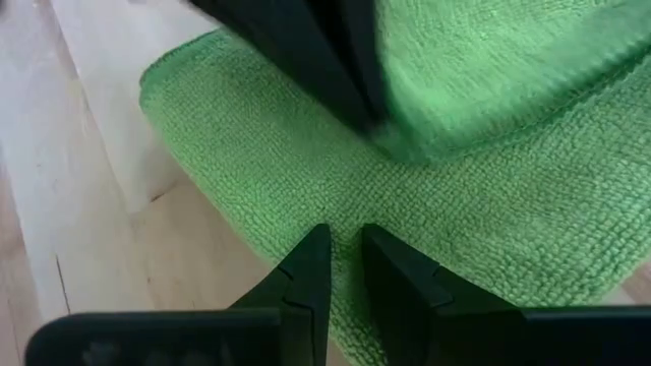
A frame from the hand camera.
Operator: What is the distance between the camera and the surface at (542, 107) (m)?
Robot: 0.112 m or so.
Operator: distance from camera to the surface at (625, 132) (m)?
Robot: It's 0.106 m away.
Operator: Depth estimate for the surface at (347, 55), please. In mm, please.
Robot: The depth is 85 mm.
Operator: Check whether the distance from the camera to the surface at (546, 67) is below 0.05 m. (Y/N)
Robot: N.
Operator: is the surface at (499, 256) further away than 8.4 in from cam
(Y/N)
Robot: N.
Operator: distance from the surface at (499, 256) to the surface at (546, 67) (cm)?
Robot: Roughly 6.9 cm.
